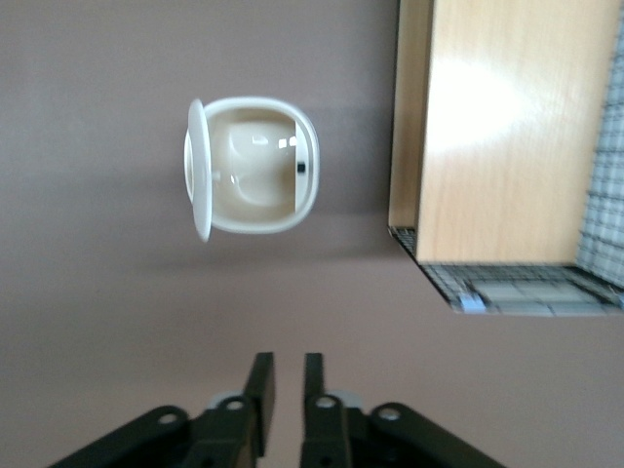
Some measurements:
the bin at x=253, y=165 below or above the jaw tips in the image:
Above.
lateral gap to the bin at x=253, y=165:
Left by 7.6 centimeters.
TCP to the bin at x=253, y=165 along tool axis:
35.7 centimeters.
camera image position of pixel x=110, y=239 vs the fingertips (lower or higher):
Higher.
